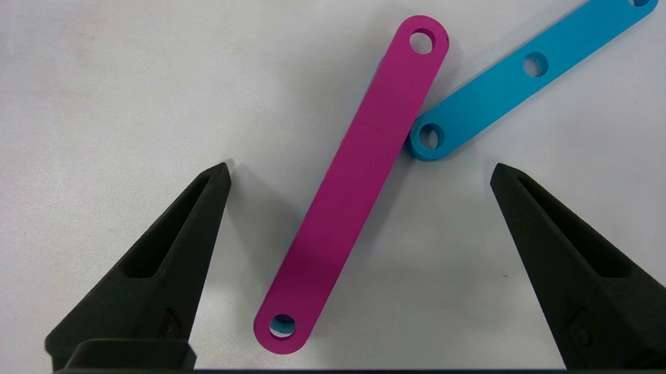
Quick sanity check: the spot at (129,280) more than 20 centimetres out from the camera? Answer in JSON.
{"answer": false}

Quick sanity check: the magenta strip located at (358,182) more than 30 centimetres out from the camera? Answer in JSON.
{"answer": false}

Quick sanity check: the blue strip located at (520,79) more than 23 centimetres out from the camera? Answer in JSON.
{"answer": false}

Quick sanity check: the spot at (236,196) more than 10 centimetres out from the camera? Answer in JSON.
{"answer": true}

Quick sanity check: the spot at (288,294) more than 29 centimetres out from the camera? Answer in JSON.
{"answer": false}

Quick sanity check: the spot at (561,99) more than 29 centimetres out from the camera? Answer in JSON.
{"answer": false}

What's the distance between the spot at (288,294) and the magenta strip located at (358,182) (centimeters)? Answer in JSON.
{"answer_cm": 4.6}

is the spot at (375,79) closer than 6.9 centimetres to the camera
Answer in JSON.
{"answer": false}

